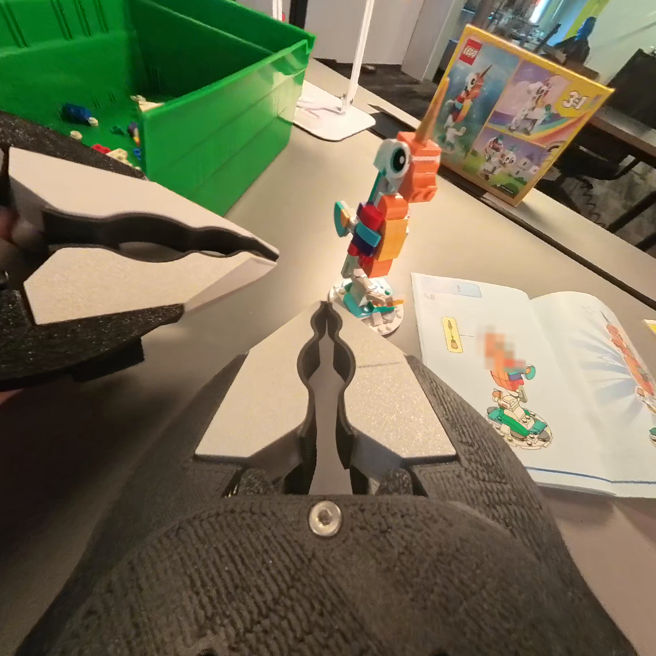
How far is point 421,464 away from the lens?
64mm

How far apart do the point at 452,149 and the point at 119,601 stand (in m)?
0.542

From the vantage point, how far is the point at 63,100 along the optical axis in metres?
0.259

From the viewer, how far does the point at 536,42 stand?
4266mm

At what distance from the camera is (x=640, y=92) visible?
1953 millimetres

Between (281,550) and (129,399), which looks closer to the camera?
(281,550)

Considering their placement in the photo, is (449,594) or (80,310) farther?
(80,310)

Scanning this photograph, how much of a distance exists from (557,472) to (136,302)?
24.2 cm

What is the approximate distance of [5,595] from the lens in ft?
0.331

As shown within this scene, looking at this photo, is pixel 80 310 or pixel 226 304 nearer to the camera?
pixel 80 310

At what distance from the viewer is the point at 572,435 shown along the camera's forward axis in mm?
187

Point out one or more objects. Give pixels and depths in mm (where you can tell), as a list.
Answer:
- lego box (515, 117): 364 mm
- open instruction booklet (532, 372)
- lego seahorse model (381, 227): 160 mm

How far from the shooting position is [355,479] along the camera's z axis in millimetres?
152

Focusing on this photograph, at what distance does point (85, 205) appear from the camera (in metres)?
0.096

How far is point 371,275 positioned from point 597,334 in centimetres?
21.6

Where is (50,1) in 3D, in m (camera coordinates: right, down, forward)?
(-0.233, -0.274, 0.231)

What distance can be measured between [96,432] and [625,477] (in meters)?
0.319

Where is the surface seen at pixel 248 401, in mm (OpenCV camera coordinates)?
(-23, 21, 79)
